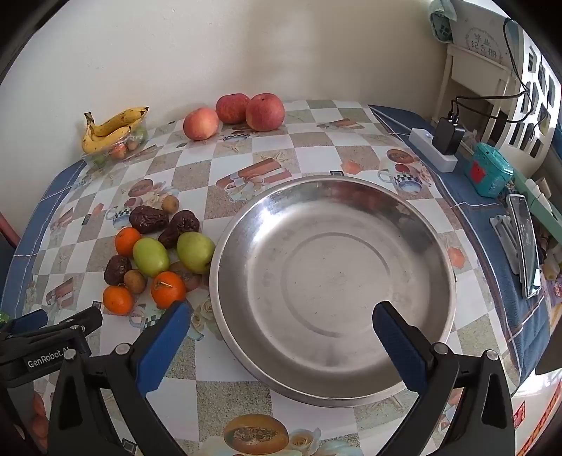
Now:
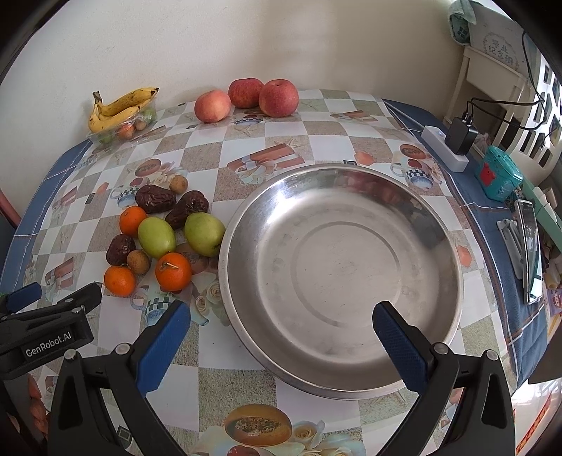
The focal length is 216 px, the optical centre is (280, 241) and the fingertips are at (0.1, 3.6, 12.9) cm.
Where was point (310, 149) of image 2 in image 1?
[297, 162]
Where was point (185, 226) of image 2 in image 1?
[177, 246]
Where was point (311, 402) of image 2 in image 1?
[306, 411]
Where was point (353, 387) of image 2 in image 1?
[347, 394]
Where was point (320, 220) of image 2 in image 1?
[308, 233]
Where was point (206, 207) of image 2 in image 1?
[196, 226]
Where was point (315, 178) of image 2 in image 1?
[300, 191]
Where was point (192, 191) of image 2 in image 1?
[183, 211]
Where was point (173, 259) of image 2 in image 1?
[166, 278]
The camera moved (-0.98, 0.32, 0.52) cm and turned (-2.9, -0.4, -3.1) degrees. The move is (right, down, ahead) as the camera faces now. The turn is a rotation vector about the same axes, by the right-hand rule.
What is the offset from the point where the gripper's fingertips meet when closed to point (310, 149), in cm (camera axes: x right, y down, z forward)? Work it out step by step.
Match in image 1: (297, 162)
Lens distortion: small
With the camera's turn undone = (297, 162) rotated by (2.9, 0.4, 3.1) degrees = (304, 150)
Disparity in x = 304 - 310 = -6 px, too small to triangulate
Depth by eye: about 28.8 cm
Right of the camera: about 4.4 cm
Down from the camera: about -13.2 cm
From the fingertips = (right, down, depth) - fingertips = (4.4, -13.2, 28.8) - (0.1, 3.6, 12.9) = (4.3, -16.8, 15.9) cm
Would the fingertips close on that exact spot? no
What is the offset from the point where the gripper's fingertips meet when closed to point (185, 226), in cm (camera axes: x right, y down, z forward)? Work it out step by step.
Match in image 1: (177, 246)
Lens distortion: small
With the camera's turn undone = (177, 246) rotated by (2.9, 0.4, 3.1) degrees = (179, 230)
Disparity in x = 179 - 185 = -6 px, too small to triangulate
Depth by eye: about 19.8 cm
Right of the camera: about -9.3 cm
Down from the camera: about -1.4 cm
From the fingertips = (right, down, depth) - fingertips = (-9.3, -1.4, 19.8) - (0.1, 3.6, 12.9) = (-9.4, -5.0, 6.9) cm
Would the fingertips close on that exact spot? no
